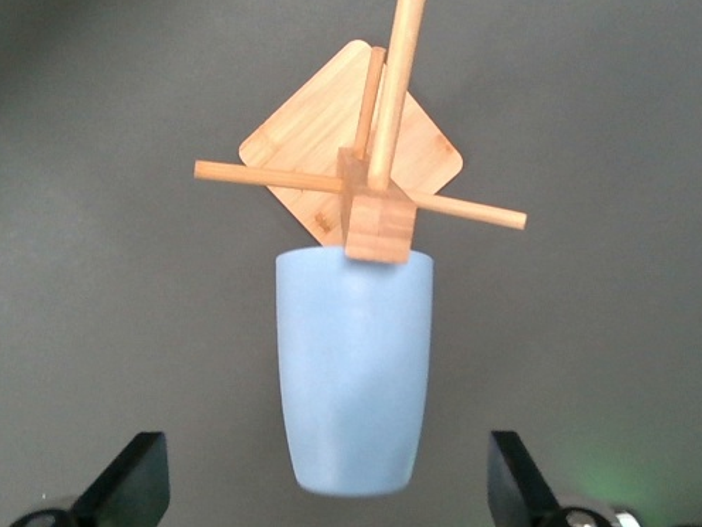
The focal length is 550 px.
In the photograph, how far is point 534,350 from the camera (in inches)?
23.37

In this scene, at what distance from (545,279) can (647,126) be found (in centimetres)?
18.1

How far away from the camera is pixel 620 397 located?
2.006ft

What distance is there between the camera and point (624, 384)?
1.993 feet

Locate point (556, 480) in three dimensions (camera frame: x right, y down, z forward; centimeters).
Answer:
(24.0, 25.3, 63.6)

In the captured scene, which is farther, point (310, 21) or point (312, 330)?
point (310, 21)

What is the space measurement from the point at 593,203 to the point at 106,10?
503 millimetres

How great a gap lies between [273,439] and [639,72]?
0.534 meters

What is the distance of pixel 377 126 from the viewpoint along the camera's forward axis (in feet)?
0.720

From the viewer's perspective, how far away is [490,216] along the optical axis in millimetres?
308

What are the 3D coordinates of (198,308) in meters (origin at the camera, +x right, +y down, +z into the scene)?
(-0.157, 0.046, 0.568)

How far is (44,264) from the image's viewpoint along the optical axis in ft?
1.807

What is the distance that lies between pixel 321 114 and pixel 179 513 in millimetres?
475

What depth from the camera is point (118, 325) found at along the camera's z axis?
57.0cm

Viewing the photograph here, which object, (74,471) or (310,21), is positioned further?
(74,471)

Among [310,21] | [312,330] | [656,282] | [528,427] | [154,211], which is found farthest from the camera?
[528,427]

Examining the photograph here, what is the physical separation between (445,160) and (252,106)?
0.192m

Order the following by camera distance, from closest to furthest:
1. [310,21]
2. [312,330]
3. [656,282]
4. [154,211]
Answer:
[312,330]
[310,21]
[154,211]
[656,282]

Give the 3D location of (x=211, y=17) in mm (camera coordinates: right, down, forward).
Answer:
(-128, -225, 498)

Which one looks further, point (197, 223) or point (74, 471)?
point (74, 471)

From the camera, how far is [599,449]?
2.059ft

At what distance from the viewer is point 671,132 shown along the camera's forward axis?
539 mm

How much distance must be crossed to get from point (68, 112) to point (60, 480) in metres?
0.404
